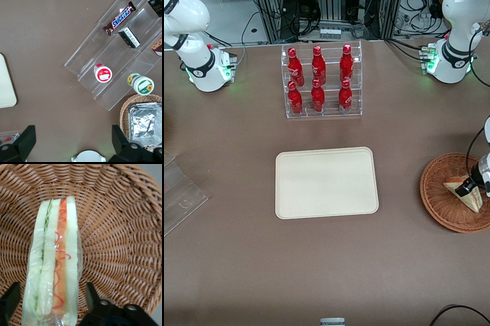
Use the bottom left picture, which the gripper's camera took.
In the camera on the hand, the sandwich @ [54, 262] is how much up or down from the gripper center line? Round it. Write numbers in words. Up four centimetres.
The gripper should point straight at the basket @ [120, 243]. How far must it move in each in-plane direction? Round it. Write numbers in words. Right ten centimetres; up four centimetres.
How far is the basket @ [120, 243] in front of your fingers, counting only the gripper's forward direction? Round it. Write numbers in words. Six centimetres.
